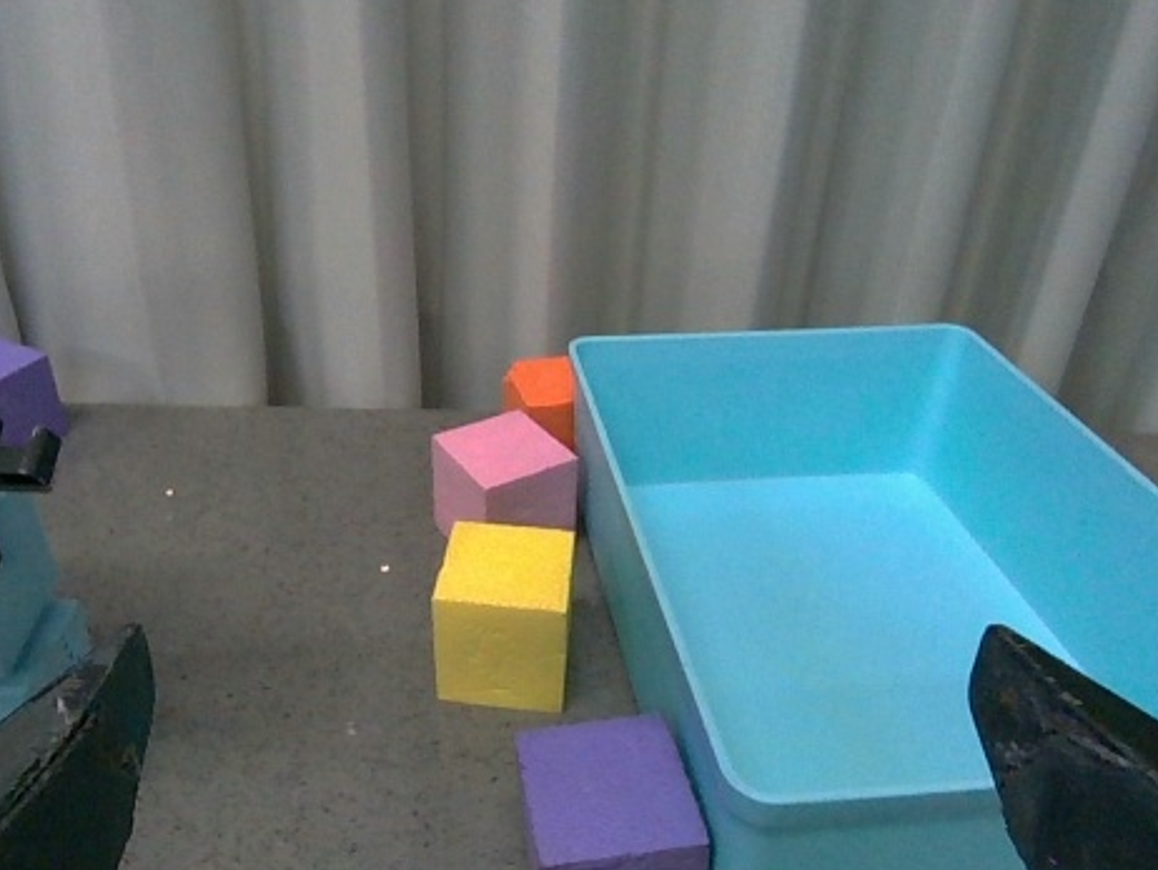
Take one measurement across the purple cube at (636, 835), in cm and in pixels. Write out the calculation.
Actual size: about 5.9 cm
Edges: (532, 850), (704, 826)
Size in pixels = sqrt((704 - 532)^2 + (850 - 826)^2) = 174 px
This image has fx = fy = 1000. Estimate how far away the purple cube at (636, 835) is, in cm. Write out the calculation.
Depth = focal length * actual size / size in pixels = 1000 * 5.9 / 174 = 33.9 cm
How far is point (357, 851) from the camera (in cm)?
40.2
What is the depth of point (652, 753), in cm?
36.6
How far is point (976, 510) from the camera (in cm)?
56.6
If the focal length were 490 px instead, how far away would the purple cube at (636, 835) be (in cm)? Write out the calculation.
Depth = focal length * actual size / size in pixels = 490 * 5.9 / 174 = 16.6 cm
